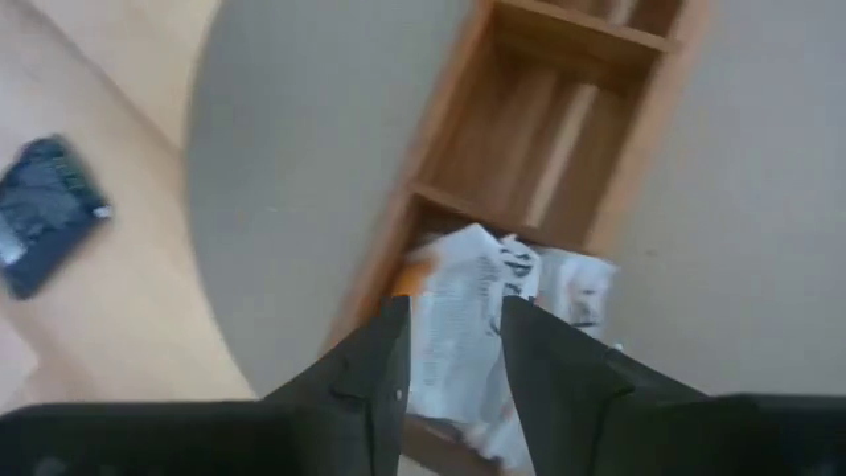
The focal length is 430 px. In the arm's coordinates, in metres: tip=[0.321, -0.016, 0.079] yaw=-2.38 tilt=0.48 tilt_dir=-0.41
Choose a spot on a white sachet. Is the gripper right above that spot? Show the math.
White sachet: pixel (455, 329)
Spot straight below the gripper: (468, 306)
Error right in the picture ≈ -0.004 m
Error up in the picture ≈ -0.007 m
Picture right, in the arm's axes = (cos(yaw), sin(yaw)) = (cos(-2.38), sin(-2.38)) = (-0.724, -0.690)
Picture up, in the arm's axes = (-sin(yaw), cos(yaw)) = (0.690, -0.724)
Move = error right × picture right + error up × picture up = -0.004 × (-0.724, -0.690) + (-0.007) × (0.690, -0.724) = (-0.002, 0.008) m
New position = tip + move = (0.321, -0.016) + (-0.002, 0.008) = (0.319, -0.008) m
Distance to move = √((-0.002)² + 0.008²) = 0.008 m
Lined up (within 0.02 m)? 0.008 < 0.02, so yes
